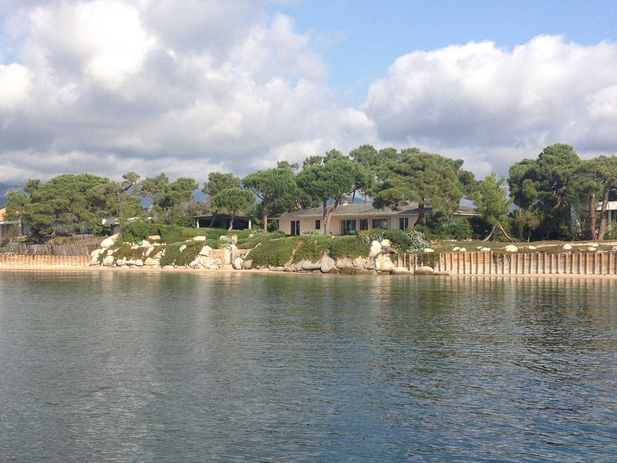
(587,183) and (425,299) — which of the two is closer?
(425,299)

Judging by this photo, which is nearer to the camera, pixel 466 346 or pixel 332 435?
pixel 332 435

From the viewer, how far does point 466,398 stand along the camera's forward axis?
19.4 meters

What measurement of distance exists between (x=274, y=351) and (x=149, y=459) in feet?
42.5

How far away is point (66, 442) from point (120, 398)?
3927mm

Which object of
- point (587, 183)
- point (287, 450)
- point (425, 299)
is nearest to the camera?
point (287, 450)

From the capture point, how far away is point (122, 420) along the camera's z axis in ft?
55.6

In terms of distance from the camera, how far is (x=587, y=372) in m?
23.0

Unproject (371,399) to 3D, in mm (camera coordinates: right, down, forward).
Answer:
(1656, 4420, 19132)

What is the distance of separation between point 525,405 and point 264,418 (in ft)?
22.0

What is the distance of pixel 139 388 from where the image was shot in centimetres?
2051

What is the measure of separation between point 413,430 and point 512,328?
18.3 metres

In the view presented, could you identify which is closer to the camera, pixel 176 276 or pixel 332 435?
pixel 332 435

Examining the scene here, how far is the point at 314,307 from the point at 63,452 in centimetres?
2962

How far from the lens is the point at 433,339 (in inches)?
1184

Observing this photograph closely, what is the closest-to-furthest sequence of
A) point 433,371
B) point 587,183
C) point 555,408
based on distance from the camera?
point 555,408 < point 433,371 < point 587,183

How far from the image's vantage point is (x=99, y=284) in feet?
219

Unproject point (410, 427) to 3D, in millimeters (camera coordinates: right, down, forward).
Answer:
(2295, 4419, 16440)

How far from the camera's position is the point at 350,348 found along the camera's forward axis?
91.3ft

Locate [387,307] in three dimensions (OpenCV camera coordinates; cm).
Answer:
(470, 454, 4363)

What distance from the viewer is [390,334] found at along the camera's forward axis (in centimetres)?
3158

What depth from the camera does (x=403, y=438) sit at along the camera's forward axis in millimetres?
15560

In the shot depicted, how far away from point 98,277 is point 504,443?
68.9m
